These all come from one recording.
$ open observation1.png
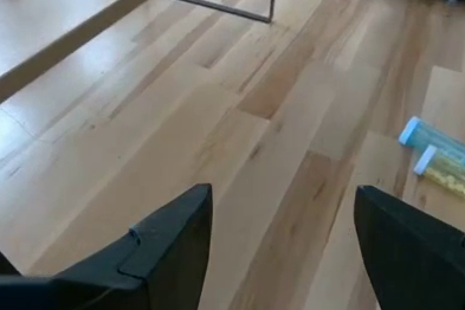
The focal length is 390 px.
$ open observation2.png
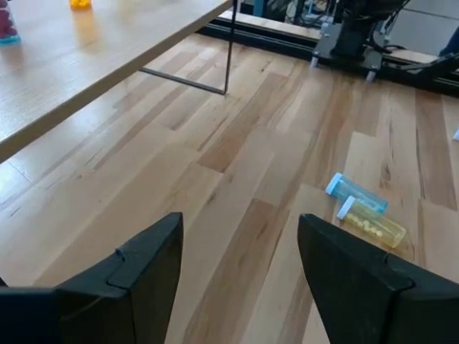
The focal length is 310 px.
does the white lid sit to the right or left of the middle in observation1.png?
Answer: right
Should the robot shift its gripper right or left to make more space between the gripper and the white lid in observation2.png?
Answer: left
